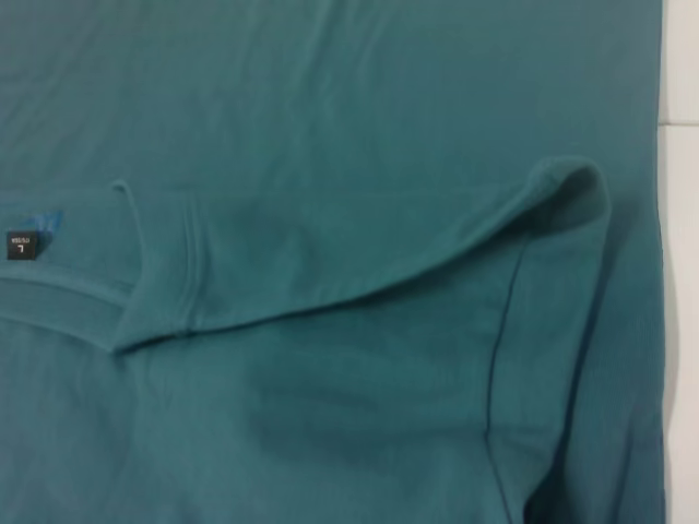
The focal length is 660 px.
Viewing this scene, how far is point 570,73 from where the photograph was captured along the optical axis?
13.18 inches

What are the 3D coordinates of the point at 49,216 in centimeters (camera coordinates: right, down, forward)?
(-15.8, -2.5, 34.5)

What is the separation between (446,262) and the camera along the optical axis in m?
0.274

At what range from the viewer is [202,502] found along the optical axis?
0.236 meters

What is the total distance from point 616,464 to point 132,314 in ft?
0.667

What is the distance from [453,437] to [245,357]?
90 mm

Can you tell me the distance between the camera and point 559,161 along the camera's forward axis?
288 millimetres

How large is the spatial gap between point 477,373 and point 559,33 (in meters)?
0.206

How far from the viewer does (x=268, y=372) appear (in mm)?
260

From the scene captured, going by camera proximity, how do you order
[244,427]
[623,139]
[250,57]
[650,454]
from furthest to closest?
[250,57] → [623,139] → [244,427] → [650,454]

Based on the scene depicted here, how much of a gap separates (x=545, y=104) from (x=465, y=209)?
7.6 cm

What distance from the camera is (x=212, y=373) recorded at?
0.875ft

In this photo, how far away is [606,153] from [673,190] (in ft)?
0.111

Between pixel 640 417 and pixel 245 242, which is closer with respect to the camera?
pixel 640 417

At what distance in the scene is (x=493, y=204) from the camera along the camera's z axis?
0.949 feet

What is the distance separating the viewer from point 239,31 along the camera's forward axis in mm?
414

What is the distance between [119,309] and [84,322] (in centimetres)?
1.6

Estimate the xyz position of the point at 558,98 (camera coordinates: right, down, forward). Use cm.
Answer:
(9.9, -8.1, 32.5)

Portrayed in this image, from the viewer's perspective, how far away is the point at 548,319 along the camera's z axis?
25.3cm

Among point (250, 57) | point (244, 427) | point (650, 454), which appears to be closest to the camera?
point (650, 454)

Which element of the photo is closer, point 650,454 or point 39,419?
point 650,454

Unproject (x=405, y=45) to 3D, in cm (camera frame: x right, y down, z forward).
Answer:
(2.8, -12.3, 37.4)

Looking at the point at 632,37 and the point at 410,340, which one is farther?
the point at 632,37
